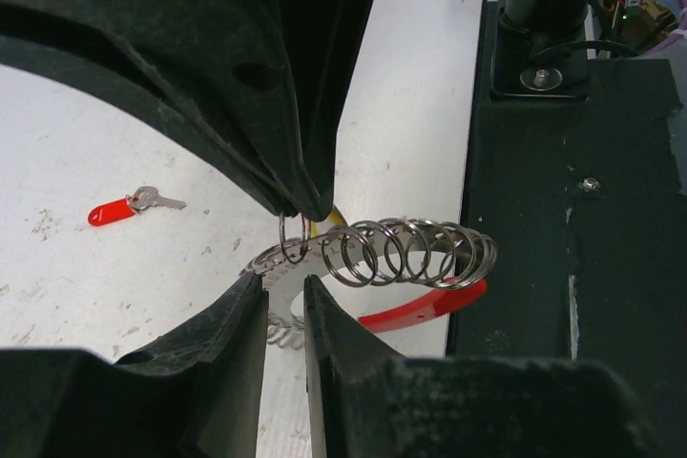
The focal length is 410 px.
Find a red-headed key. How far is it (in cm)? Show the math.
Location: (123, 208)
Endpoints: (87, 220), (129, 206)
Size in the image = sqrt((129 - 87)^2 + (220 - 206)^2) = 44 px
True size ≈ 4.0 cm
Depth = focal length * true size / size in the image = 410 * 4.0 / 44 = 37.3 cm
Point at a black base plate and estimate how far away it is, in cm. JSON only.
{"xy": [581, 286], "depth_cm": 24.6}
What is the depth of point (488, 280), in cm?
26.0
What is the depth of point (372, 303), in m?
0.269
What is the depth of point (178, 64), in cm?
6.6
